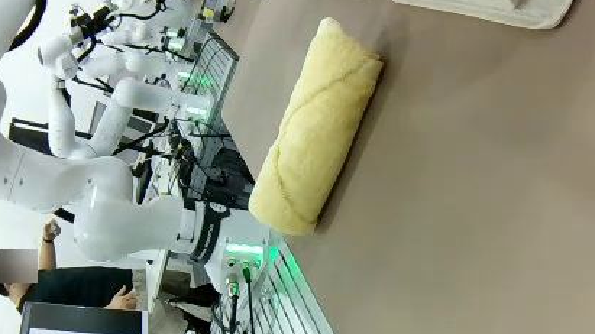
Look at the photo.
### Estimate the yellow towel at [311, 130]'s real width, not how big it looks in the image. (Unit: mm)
Maybe 77 millimetres.

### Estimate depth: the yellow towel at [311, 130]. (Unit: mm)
I'd say 522 millimetres.

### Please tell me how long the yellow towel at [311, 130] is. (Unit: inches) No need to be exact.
It measures roughly 9 inches.

